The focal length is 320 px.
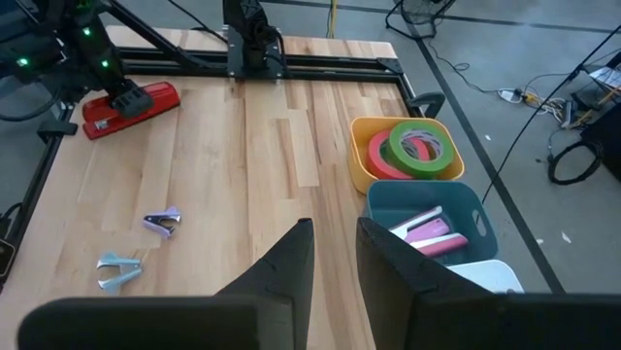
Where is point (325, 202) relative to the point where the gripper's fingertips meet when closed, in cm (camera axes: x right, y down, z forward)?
(2.2, 2.8, 47.4)

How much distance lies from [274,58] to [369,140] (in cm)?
30.9

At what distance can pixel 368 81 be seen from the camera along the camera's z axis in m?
0.806

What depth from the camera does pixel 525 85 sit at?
8.143ft

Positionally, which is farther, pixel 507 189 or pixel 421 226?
pixel 507 189

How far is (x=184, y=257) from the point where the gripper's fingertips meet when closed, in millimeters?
442

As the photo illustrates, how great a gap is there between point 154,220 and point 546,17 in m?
4.251

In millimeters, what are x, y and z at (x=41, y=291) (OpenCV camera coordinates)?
(-369, 158, 432)

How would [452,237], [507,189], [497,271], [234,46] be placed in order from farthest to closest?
[507,189]
[234,46]
[452,237]
[497,271]

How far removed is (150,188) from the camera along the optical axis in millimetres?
546

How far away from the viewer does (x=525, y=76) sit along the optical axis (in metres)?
2.550

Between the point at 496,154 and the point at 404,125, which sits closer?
the point at 404,125

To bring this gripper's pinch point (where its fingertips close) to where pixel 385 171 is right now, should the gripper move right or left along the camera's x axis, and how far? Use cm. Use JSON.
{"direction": "right", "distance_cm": 13.2}

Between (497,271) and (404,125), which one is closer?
(497,271)

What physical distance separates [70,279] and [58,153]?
0.245 metres

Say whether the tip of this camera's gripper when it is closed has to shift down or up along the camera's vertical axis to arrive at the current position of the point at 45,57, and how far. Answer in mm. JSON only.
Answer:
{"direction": "up", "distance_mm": 177}

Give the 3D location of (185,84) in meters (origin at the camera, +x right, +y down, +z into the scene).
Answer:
(-0.274, -0.209, 0.705)

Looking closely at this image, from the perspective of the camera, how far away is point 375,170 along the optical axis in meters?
0.591

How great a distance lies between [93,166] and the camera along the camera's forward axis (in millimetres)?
553

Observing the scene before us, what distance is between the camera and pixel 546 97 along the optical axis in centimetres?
240.7

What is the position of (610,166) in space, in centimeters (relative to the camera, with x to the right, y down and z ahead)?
(195.9, -6.8, 201.5)

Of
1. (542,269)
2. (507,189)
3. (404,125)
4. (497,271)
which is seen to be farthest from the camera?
(507,189)

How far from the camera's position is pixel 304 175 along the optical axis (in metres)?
0.610

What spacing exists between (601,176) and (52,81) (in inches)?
106.99

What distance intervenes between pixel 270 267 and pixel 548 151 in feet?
8.406

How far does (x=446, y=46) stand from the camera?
265.4cm

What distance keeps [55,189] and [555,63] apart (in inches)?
140.36
